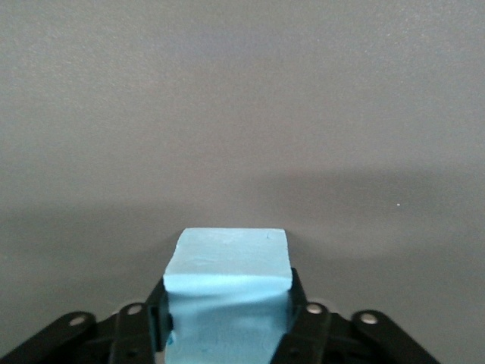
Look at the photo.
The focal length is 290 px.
(1) depth from camera for the blue block @ column 227, row 293
In mm, please. Digits only.
Solution: 132
(2) depth from camera for the spot at column 351, row 51
In mm, please. Digits only.
Solution: 166
(3) depth from camera for the spot at column 13, row 23
In mm, please. Digits only.
Solution: 157
(4) depth from camera for the spot at column 165, row 195
In mm, please. Digits only.
Solution: 179
(5) depth from camera for the spot at column 384, row 187
In mm, please. Digits only.
Solution: 183
(6) depth from camera for the spot at column 317, row 346
In mm, please. Digits only.
Solution: 87
(7) How far is the spot at column 253, row 294 away from the blue block @ column 227, row 293? In mm, please. Digits only.
Solution: 12
